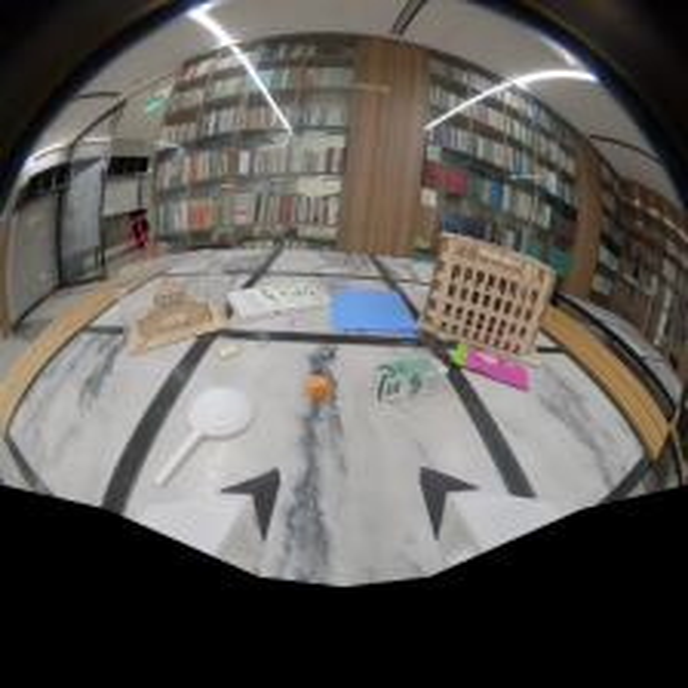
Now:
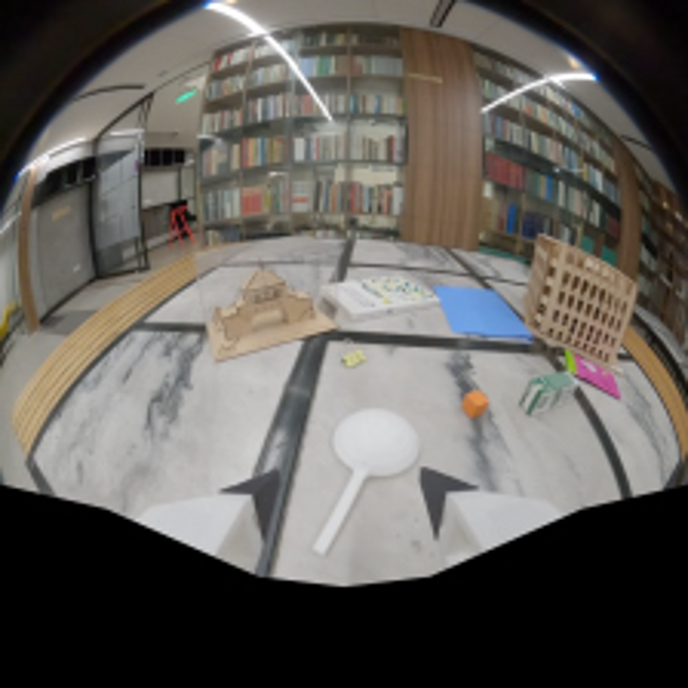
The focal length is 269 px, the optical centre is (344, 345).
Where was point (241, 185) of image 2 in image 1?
[189, 198]
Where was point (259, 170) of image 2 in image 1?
[207, 183]
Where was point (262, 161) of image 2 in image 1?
[210, 174]
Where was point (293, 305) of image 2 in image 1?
[192, 309]
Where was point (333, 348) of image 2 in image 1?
[216, 343]
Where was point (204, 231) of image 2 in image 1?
[154, 243]
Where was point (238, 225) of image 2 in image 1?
[185, 237]
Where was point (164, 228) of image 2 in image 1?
[123, 237]
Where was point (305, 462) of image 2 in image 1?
[167, 424]
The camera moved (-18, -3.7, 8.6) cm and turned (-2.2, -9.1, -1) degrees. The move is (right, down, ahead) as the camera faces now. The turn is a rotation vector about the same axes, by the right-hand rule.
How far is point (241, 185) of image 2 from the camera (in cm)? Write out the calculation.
Match in image 1: (189, 198)
Lens distortion: too large to triangulate
Depth ≈ 201.4 cm
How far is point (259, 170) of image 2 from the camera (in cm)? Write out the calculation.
Match in image 1: (207, 183)
Lens distortion: too large to triangulate
Depth ≈ 193.9 cm
